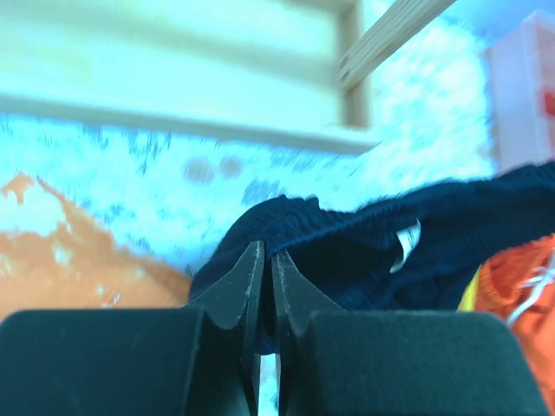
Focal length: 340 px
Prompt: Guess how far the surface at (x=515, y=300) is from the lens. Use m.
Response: 0.432 m

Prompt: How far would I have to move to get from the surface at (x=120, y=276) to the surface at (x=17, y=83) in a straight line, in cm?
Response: 19.9 cm

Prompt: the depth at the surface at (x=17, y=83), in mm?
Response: 304 mm

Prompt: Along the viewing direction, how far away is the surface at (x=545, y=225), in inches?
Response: 9.7 in

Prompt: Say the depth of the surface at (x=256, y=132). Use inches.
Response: 15.7 in

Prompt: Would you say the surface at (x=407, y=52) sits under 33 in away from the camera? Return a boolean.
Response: True

